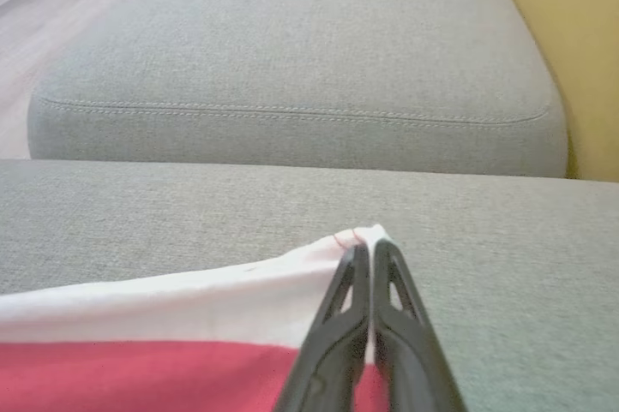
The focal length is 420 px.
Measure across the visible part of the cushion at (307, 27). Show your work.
Actual span ≈ 49.4 cm
Edges: (98, 20), (530, 36)
Span in pixels = sqrt((530 - 98)^2 + (36 - 20)^2) = 432 px
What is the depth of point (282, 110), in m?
0.385
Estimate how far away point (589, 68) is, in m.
0.424
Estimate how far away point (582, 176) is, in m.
0.429
